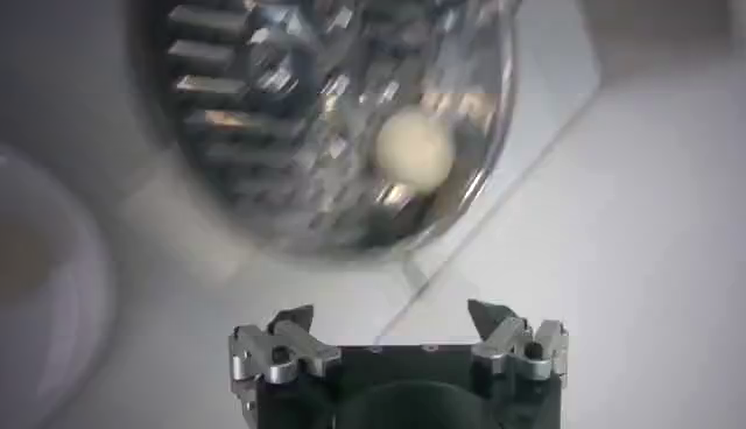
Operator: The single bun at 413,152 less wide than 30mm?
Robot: Nope.
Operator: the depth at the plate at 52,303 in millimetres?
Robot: 356mm.
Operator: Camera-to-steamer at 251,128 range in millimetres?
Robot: 297mm.
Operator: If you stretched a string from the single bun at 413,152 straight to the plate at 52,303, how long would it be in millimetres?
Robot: 368mm.
